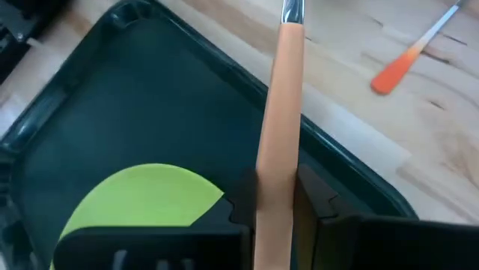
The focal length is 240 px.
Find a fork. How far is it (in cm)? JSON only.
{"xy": [278, 142], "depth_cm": 10.3}
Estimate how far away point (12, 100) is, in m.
0.391
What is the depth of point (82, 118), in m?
0.326
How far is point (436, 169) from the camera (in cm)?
18.8
